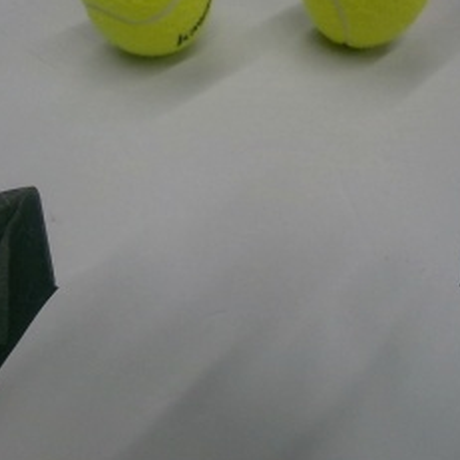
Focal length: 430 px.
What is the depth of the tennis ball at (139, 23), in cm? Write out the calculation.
True size: about 5.2 cm
Opposite edges: (94, 23), (202, 23)
Size in the image = 202 - 94 = 108 px
Distance from the camera = focal length * true size / size in the image = 430 * 5.2 / 108 = 20.7 cm
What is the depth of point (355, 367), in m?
0.133
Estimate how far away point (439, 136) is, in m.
0.201
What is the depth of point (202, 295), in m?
0.147
